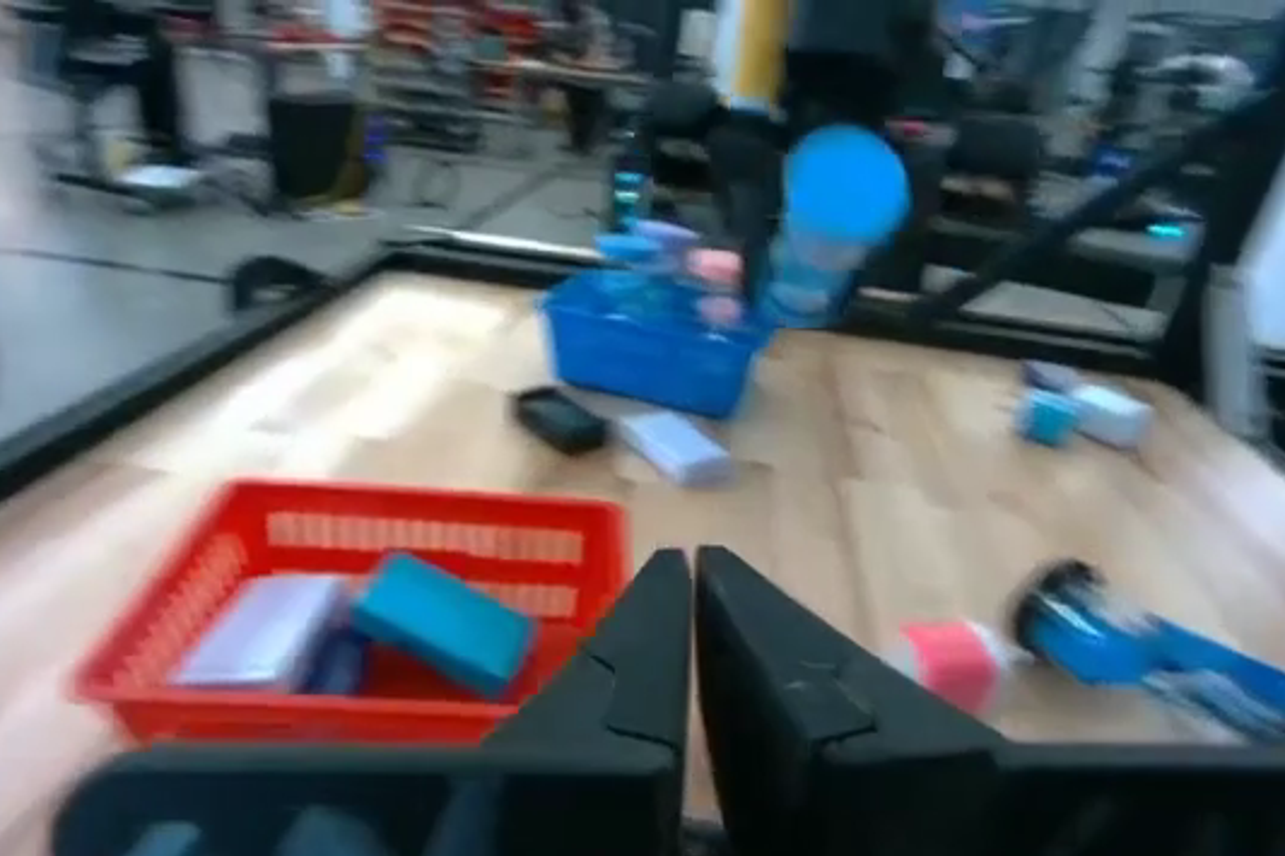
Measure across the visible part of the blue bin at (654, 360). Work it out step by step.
Actual size ≈ 14.2 cm
Opposite edges: (543, 315), (752, 366)
Size in pixels = √((752 - 543)² + (366 - 315)²) = 215 px
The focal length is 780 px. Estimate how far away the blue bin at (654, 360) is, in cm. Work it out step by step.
Depth = focal length × actual size / size in pixels = 780 × 14.2 / 215 = 51.5 cm
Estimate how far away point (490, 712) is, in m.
0.217
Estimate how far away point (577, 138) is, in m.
5.449
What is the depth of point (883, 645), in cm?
33.7
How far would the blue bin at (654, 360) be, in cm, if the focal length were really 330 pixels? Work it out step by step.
Depth = focal length × actual size / size in pixels = 330 × 14.2 / 215 = 21.8 cm
